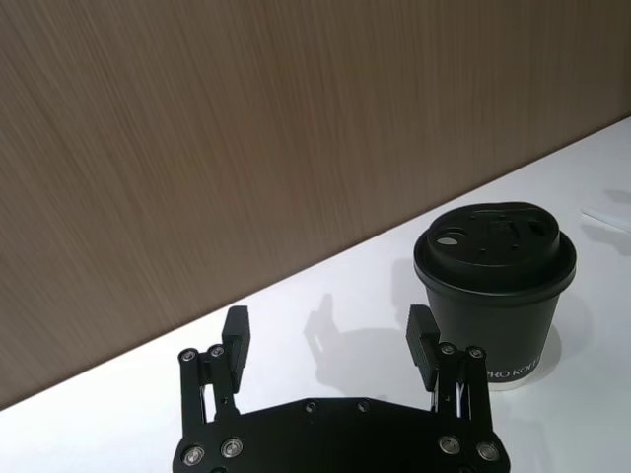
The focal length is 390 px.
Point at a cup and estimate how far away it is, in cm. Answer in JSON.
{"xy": [496, 263], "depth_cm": 20.0}
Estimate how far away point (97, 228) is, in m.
0.316
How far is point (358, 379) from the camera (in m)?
0.289
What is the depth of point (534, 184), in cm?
47.7
